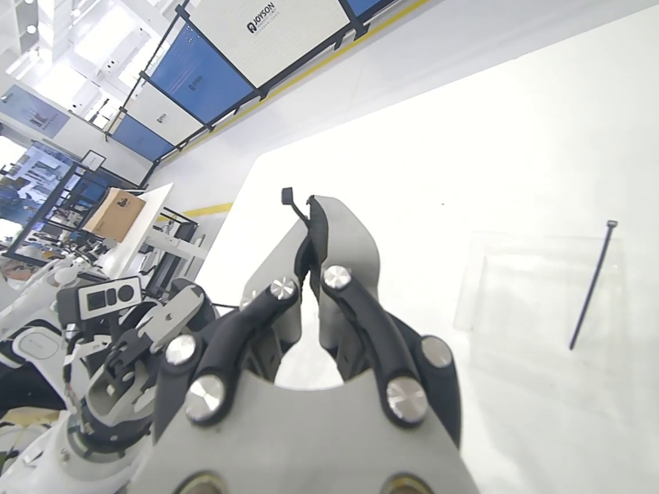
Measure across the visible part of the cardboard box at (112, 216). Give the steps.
Actual span: about 29.0 cm
Edge pixels: (100, 236), (127, 192)
Span in the image = sqrt((127 - 100)^2 + (236 - 192)^2) = 52 px
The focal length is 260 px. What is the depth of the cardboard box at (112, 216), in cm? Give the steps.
Depth = focal length * actual span / span in the image = 260 * 29.0 / 52 = 145.0 cm
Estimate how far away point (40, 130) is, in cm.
398.3
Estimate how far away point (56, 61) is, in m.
4.169
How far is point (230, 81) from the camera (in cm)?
298.1
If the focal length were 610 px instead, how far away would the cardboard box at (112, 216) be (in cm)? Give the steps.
Depth = focal length * actual span / span in the image = 610 * 29.0 / 52 = 340.2 cm
